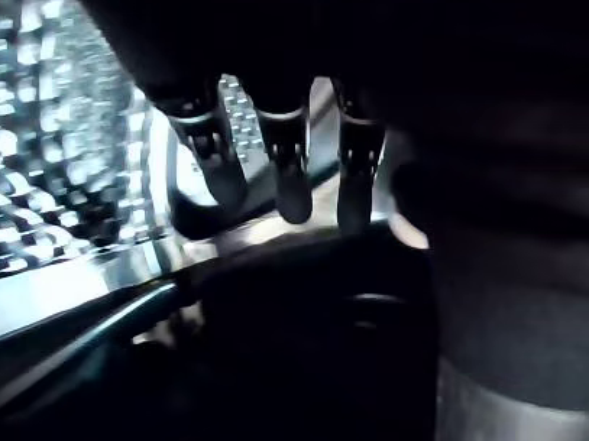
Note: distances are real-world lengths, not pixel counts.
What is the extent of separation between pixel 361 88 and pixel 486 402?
58 mm

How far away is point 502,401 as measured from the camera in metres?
0.069

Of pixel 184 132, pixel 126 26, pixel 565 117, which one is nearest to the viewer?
pixel 565 117

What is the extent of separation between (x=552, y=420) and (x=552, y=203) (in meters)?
0.041

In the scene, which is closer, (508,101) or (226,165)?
(508,101)

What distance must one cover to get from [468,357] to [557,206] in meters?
0.031

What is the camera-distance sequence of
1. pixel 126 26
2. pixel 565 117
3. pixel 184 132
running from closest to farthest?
pixel 565 117 < pixel 126 26 < pixel 184 132

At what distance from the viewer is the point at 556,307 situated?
5.8cm

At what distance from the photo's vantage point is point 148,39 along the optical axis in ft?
0.315

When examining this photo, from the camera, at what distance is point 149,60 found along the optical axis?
10.2cm

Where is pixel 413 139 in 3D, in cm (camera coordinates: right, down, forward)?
(1.8, -1.2, 6.6)

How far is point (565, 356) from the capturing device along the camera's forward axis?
0.198ft

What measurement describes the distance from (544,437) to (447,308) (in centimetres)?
3.1

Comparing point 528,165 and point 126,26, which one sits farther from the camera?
point 126,26

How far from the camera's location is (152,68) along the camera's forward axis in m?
0.105

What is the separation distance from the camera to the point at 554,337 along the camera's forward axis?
0.060 meters

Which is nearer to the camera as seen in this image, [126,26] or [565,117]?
[565,117]

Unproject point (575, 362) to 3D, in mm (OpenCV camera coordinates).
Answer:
(43, 21, 61)

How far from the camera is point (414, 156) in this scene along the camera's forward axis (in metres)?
0.067

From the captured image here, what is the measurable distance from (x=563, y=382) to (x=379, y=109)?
0.173ft

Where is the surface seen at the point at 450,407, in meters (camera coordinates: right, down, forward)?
(0.030, 0.036, 0.079)

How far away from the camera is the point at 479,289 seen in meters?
0.063
